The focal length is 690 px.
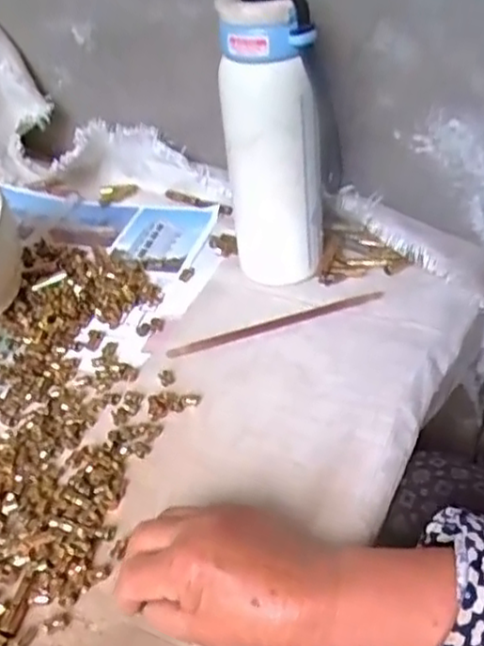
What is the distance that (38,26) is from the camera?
691 millimetres

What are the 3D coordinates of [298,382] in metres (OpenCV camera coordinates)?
(0.043, 0.045, 0.519)

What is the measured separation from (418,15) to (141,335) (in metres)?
0.329

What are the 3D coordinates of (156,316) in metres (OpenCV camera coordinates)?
(-0.073, -0.005, 0.600)

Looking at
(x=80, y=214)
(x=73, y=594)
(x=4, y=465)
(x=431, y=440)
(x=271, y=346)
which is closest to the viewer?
(x=73, y=594)

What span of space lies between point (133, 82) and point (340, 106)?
0.203 m

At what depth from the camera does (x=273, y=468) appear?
46.2cm

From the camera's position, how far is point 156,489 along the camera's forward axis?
1.522 feet

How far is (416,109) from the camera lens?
579 millimetres

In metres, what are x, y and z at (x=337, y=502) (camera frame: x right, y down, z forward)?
(0.061, 0.114, 0.430)

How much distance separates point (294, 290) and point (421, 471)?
209mm

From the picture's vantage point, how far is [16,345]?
59.4cm

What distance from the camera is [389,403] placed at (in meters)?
0.476

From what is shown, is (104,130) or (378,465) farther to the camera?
(104,130)

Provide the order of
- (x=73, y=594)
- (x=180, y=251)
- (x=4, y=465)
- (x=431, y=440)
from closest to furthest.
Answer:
1. (x=73, y=594)
2. (x=4, y=465)
3. (x=180, y=251)
4. (x=431, y=440)

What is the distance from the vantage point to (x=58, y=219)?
2.426ft

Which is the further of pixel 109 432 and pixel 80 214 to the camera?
pixel 80 214

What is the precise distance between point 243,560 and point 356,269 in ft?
1.107

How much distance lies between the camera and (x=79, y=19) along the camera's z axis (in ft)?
2.167

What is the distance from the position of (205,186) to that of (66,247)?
14.8 cm

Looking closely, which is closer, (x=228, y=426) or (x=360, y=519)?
(x=360, y=519)

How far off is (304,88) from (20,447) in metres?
0.329

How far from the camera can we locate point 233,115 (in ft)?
1.734
